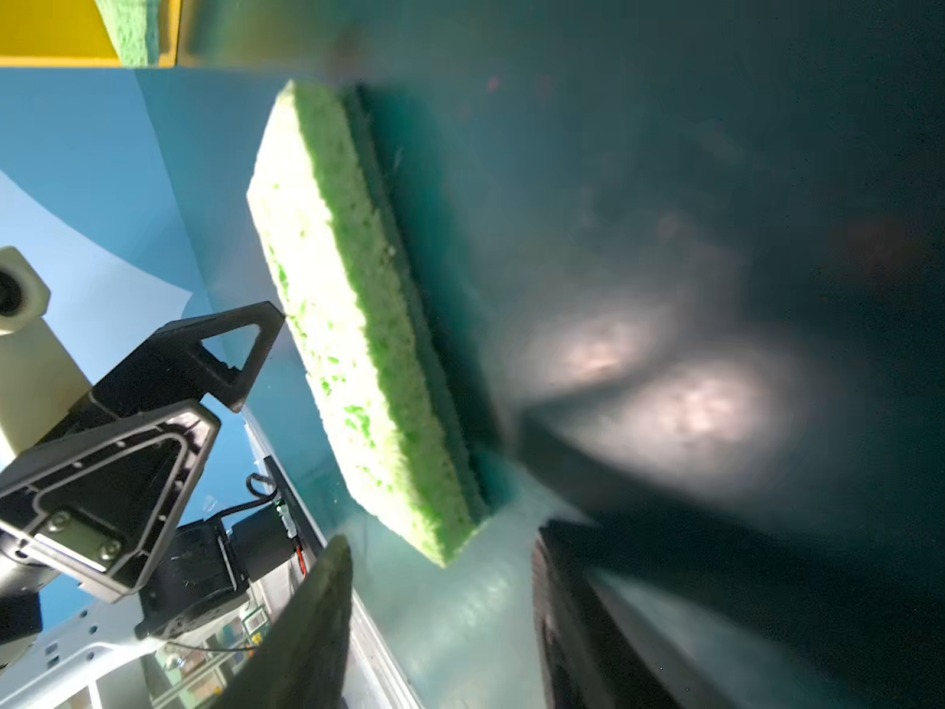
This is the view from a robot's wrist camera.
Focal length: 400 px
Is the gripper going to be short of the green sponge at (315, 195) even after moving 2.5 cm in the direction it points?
yes
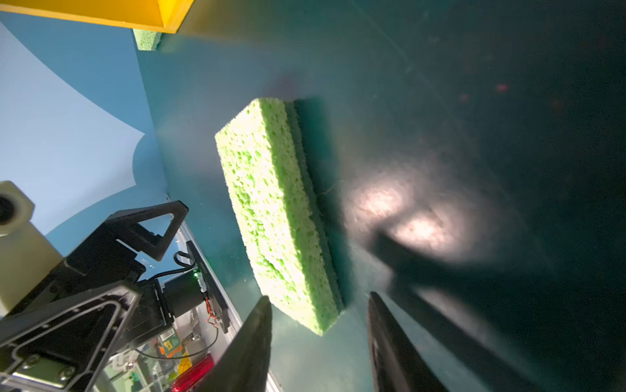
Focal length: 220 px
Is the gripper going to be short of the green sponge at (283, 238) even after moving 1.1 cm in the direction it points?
yes
